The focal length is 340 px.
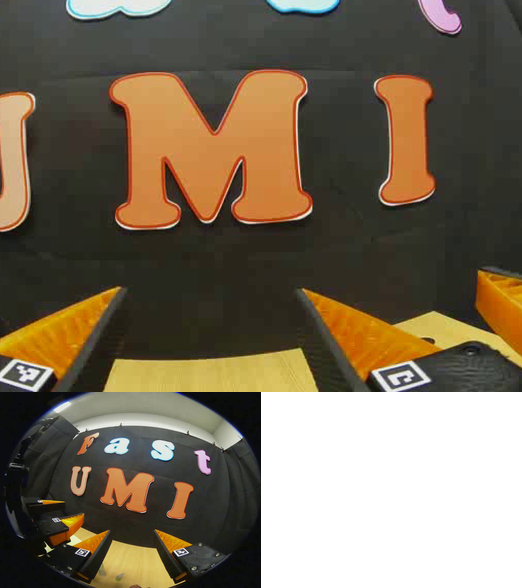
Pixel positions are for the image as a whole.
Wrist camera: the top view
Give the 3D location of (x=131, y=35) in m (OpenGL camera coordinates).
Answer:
(-0.244, 0.345, -0.523)

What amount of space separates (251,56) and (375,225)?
46.7 centimetres

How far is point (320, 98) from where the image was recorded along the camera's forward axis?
61.1cm

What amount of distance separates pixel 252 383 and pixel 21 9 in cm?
110.1

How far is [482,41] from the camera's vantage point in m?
0.69

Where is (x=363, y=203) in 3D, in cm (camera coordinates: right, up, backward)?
(21.5, -2.1, -66.2)

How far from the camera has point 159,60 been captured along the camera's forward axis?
1.772ft

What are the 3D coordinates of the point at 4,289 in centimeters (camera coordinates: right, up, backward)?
(-54.9, -26.5, -54.3)

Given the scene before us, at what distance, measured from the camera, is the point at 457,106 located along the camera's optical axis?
67.9 cm

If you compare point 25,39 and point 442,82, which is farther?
point 442,82

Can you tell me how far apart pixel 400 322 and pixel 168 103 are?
0.78 metres

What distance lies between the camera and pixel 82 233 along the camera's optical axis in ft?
1.83

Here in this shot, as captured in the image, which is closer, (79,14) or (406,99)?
(79,14)

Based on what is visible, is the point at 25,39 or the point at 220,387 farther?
the point at 220,387

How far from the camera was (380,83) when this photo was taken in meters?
0.63

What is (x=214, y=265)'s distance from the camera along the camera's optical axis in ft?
2.04

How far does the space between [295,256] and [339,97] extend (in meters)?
0.37

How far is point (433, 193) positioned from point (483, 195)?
19.6cm

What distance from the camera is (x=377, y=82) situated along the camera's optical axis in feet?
2.07

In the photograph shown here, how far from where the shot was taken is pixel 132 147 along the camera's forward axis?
550mm

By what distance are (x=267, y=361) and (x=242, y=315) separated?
18.8 centimetres
